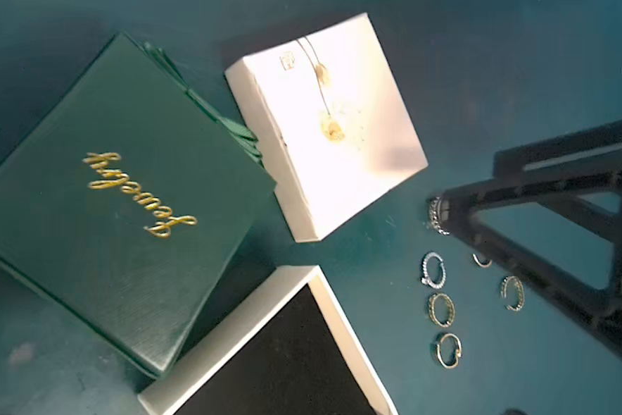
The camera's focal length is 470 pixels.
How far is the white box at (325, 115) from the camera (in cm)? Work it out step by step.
Physical span ≈ 8.3 cm
Edge pixels: (294, 40), (364, 206)
Span in pixels = √((364 − 294)² + (206 − 40)²) = 180 px
Distance = focal length × physical span / span in pixels = 470 × 8.3 / 180 = 21.7 cm
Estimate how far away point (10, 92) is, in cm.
18.1
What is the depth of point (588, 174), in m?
0.158
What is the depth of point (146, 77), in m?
0.173
